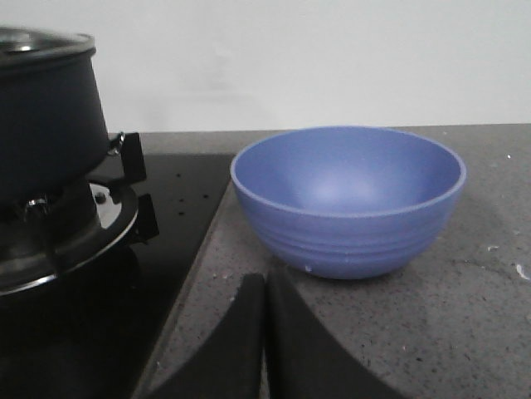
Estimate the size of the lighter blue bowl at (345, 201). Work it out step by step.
Actual size ≈ 12.3 cm
Edges: (240, 202), (455, 202)
Apparent size = 455 − 240 = 215 px
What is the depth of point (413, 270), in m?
0.28
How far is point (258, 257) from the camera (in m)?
0.30
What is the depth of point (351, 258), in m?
0.23
